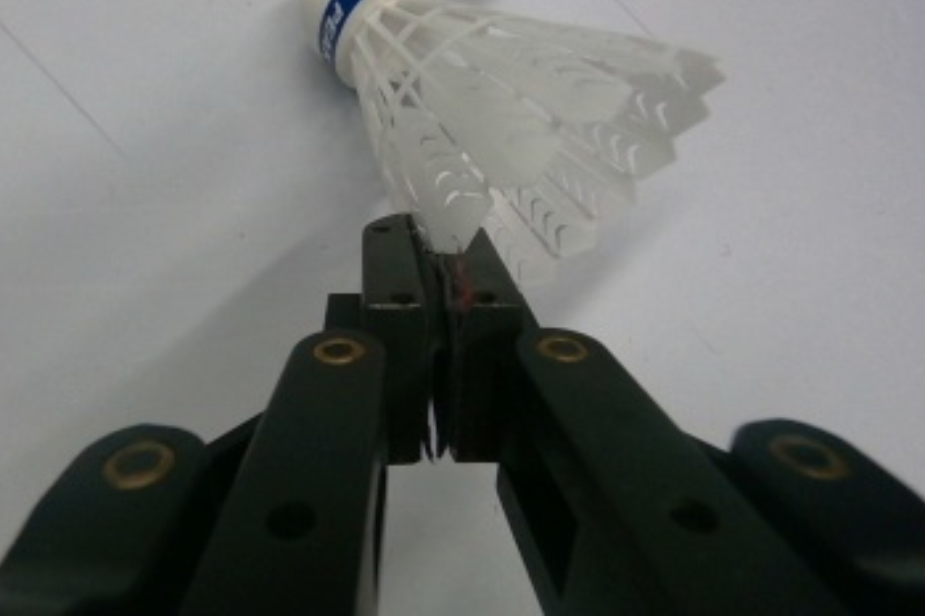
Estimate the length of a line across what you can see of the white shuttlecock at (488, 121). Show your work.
Real size ≈ 4.1 cm
Endpoints: (455, 250), (515, 17)
Size in the image = √((515 - 455)² + (250 - 17)²) = 241 px
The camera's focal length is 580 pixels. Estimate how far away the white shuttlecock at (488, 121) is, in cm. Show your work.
Distance = focal length × real size / size in the image = 580 × 4.1 / 241 = 9.9 cm
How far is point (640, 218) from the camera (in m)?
0.138
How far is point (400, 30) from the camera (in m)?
0.102
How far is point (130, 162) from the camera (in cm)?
12.2
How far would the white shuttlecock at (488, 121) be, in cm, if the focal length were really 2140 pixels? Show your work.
Distance = focal length × real size / size in the image = 2140 × 4.1 / 241 = 36.4 cm
